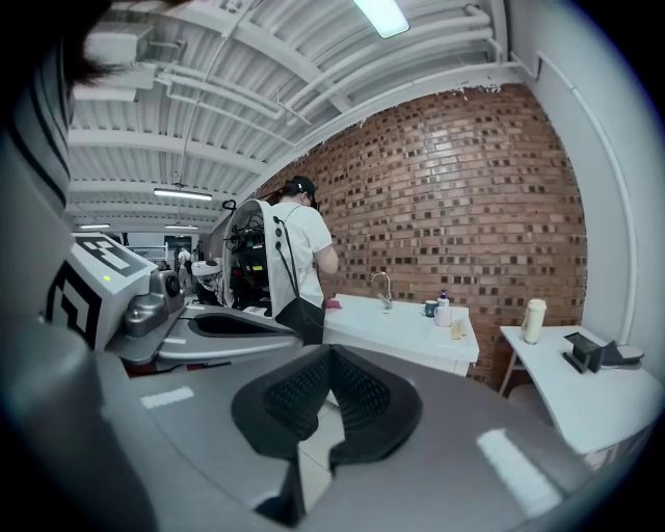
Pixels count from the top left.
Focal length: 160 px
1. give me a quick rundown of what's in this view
A fisheye view of an indoor workspace with a brick wall and a white ceiling with exposed pipes. A person in a white shirt and black cap stands by a white counter with a faucet and a few containers, and a white table sits off to the right. Grey and white robotic equipment fills the foreground and left side.
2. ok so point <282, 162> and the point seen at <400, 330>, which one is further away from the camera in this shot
Point <282, 162>.
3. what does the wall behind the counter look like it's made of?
It looks like it's made of brick.
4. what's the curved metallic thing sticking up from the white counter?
a faucet
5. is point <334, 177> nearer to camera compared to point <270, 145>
Yes.
